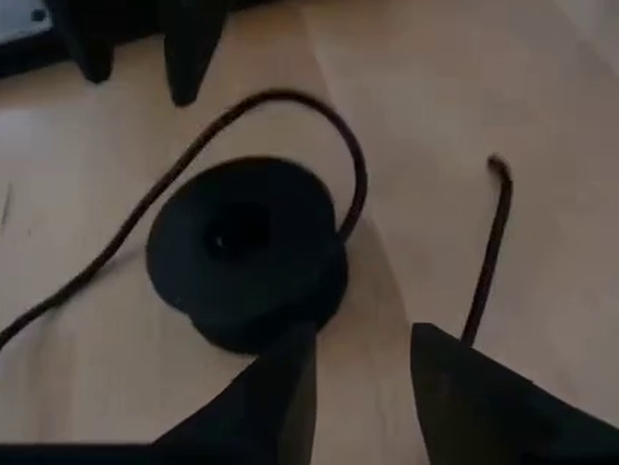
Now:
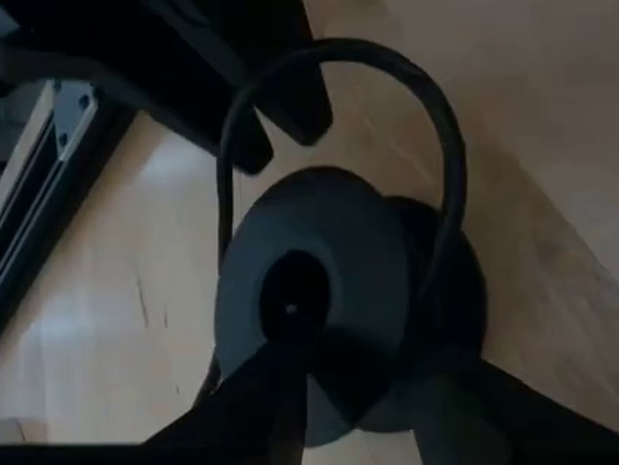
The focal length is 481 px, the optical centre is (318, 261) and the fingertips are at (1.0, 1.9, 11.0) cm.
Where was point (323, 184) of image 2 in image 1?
[285, 172]
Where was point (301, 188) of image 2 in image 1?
[265, 169]
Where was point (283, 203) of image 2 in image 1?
[249, 172]
